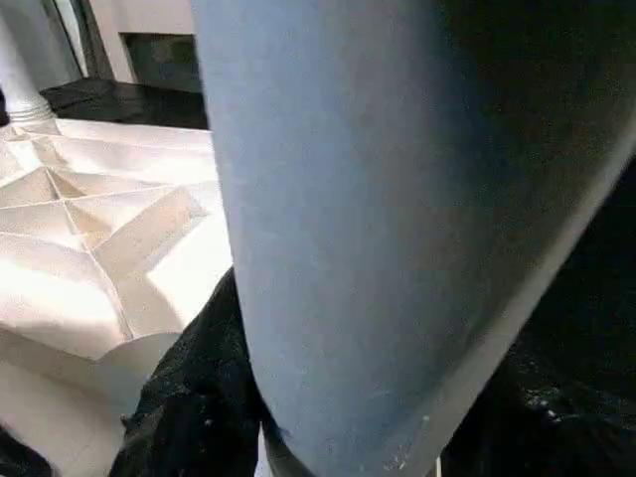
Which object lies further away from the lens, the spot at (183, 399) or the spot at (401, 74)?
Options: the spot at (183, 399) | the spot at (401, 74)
the spot at (183, 399)
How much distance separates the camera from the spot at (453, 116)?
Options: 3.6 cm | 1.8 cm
3.6 cm
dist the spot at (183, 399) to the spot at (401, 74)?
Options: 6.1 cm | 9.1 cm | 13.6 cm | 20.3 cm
6.1 cm
